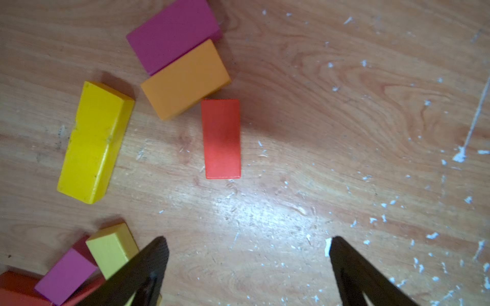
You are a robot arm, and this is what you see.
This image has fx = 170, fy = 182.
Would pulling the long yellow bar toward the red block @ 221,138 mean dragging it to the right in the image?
yes
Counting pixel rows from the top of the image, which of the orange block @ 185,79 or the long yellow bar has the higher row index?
the long yellow bar
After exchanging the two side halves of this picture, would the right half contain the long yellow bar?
yes
